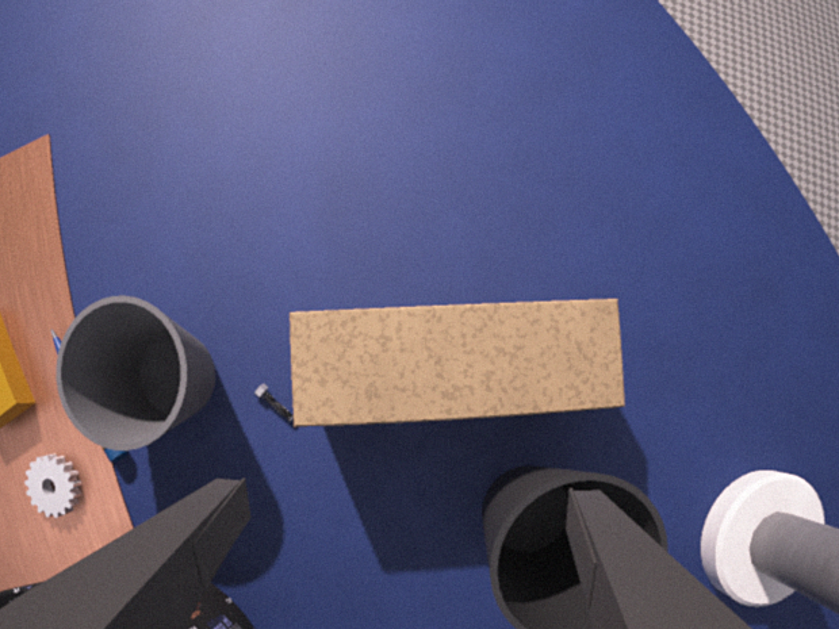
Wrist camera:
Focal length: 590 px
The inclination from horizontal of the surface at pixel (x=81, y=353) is 82°.
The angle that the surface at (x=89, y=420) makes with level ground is 81°.
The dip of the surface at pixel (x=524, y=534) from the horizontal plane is 0°.
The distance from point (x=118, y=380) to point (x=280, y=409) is 10 centimetres.
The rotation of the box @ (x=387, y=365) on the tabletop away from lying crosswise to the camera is 3°.
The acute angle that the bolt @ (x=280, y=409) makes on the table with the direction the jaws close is 39°.
